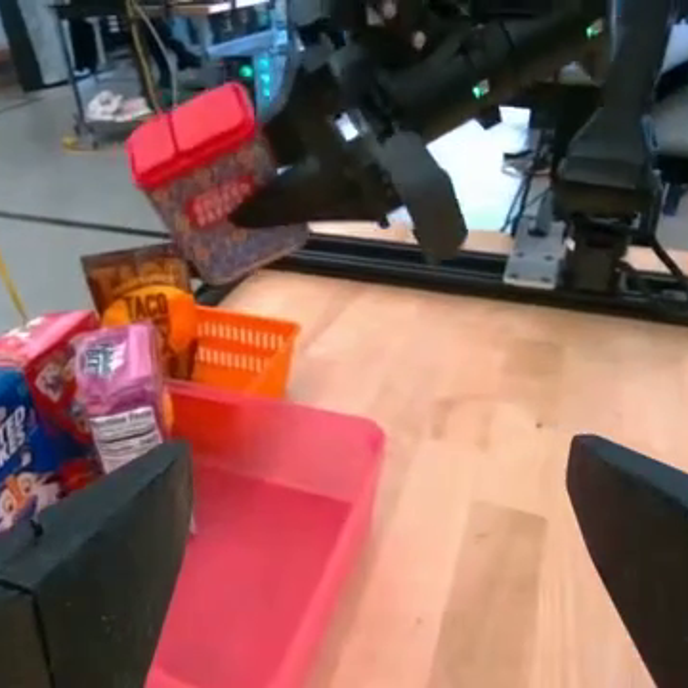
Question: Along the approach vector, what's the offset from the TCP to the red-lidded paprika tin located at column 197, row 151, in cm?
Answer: 19.5cm

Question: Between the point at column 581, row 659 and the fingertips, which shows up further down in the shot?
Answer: the point at column 581, row 659

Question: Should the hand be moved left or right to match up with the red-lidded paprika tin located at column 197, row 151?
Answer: left

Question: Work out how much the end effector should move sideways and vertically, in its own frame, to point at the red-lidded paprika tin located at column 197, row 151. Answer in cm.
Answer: left by 6.6cm and up by 4.4cm

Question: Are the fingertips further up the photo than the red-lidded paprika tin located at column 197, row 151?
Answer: no

